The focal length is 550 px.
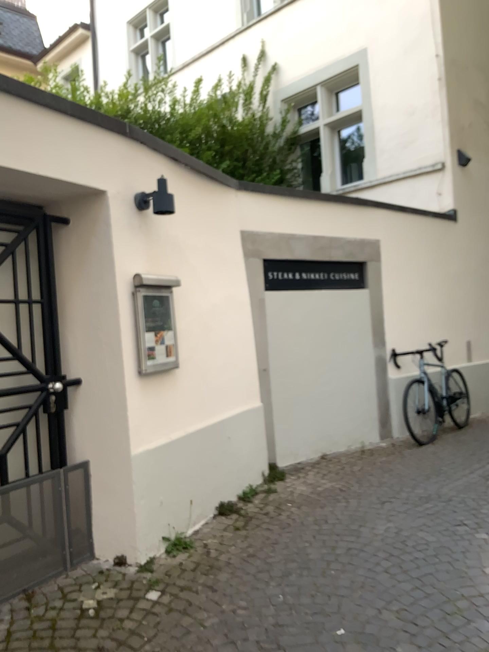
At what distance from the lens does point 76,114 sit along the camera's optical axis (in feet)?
9.63

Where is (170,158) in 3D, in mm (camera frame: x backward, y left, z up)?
(-3783, 516, 1146)

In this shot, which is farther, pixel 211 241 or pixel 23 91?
pixel 211 241

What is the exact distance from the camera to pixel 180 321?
3684 millimetres

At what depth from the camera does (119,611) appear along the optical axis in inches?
103

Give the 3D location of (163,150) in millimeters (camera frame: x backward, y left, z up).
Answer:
(-3705, 557, 1174)

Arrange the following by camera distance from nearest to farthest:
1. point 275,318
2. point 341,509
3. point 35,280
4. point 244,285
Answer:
1. point 35,280
2. point 341,509
3. point 244,285
4. point 275,318

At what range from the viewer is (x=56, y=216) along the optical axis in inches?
127

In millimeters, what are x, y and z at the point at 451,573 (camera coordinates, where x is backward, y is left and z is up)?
(-2857, -1069, -1296)

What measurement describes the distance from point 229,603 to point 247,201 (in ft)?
10.4

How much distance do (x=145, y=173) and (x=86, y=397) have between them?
1.42m

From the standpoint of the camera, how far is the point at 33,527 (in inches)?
115

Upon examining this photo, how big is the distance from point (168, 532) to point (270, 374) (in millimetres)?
1932

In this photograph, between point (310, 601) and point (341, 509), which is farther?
point (341, 509)

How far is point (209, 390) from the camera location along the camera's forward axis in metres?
3.95

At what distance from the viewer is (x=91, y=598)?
2713mm

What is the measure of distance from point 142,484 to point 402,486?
211 centimetres

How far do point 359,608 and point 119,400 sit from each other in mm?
1618

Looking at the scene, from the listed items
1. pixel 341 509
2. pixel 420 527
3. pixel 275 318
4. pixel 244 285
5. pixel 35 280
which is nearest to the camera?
pixel 35 280

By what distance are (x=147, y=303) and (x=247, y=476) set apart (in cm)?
182

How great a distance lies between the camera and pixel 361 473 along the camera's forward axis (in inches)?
179

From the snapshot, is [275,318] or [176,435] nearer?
[176,435]

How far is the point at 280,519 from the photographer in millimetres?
3670
